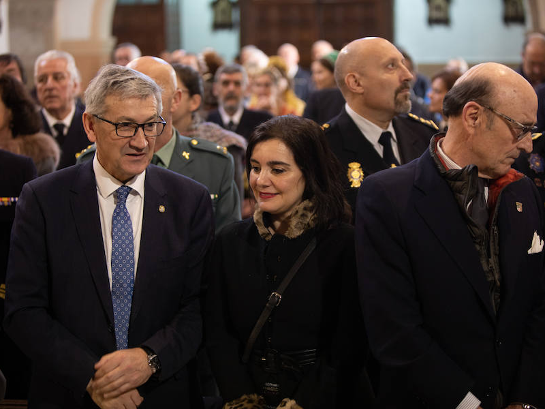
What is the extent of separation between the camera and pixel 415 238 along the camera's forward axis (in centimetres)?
214

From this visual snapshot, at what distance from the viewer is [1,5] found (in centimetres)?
822

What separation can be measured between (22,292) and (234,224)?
29.1 inches

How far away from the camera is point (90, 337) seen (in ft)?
7.29

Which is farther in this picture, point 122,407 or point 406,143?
point 406,143

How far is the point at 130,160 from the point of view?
229 centimetres

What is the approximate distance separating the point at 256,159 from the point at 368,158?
0.90 metres

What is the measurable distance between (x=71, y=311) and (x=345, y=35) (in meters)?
12.1

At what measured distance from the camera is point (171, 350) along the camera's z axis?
88.6 inches

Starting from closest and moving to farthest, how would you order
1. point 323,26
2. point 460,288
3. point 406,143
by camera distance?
point 460,288
point 406,143
point 323,26

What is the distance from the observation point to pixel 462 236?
6.96 feet

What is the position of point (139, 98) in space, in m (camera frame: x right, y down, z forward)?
(-0.43, -0.34, 2.29)

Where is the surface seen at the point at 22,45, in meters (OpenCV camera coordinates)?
(-3.92, -2.49, 11.05)

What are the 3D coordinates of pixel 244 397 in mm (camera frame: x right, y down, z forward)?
(-91, 632, 2306)

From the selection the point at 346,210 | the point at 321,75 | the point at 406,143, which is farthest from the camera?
the point at 321,75

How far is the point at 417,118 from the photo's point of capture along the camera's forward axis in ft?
11.7

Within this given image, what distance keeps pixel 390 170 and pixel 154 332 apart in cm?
93

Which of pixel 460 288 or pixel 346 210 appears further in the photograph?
pixel 346 210

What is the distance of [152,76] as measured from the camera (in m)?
3.20

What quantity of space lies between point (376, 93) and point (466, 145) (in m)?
1.15

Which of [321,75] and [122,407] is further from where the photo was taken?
[321,75]

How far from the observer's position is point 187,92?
374 cm

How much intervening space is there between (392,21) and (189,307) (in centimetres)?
1190
